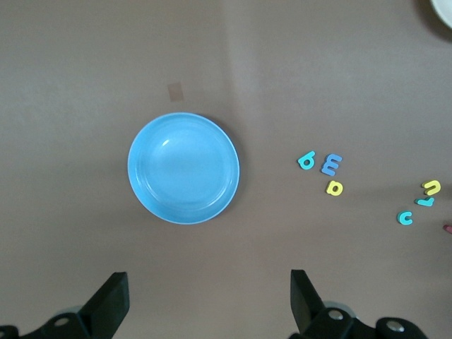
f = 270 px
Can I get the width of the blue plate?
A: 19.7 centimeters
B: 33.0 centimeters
A
